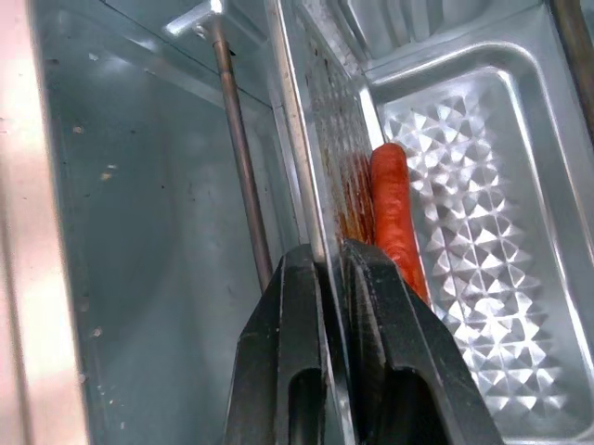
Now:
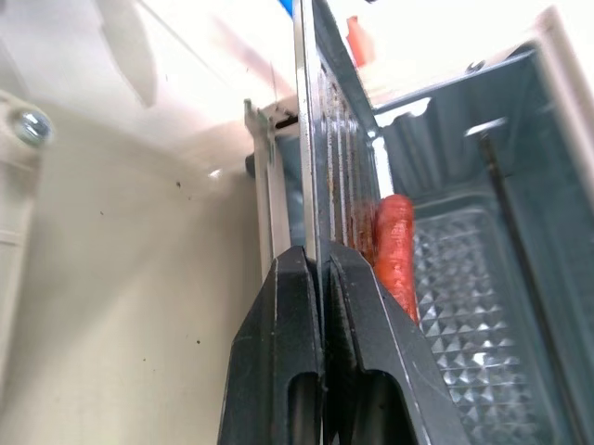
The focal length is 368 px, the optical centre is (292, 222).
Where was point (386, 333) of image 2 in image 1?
on the gripper
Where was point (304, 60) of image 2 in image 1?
moved
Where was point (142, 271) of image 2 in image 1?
out of view
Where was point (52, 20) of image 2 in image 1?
out of view
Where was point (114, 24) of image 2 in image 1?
out of view
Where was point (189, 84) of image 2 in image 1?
out of view
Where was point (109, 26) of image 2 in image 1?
out of view
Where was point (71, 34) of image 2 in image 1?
out of view
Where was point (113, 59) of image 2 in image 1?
out of view
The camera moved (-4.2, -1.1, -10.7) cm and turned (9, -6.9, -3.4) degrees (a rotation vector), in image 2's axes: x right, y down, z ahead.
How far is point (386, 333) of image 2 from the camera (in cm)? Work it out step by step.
In image 1: it moves with the camera, so can't triangulate
Estimated depth ~ 6.2 cm
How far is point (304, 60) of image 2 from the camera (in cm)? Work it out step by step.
In image 1: it moved, so can't triangulate
Estimated depth ~ 9.3 cm
